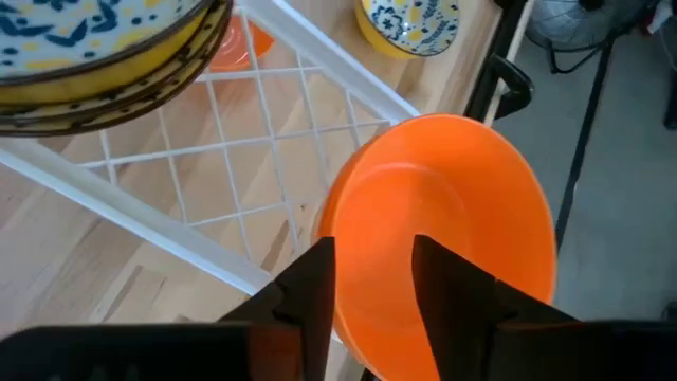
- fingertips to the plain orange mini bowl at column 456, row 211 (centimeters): 9.2
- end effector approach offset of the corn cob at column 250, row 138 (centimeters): corn cob not found
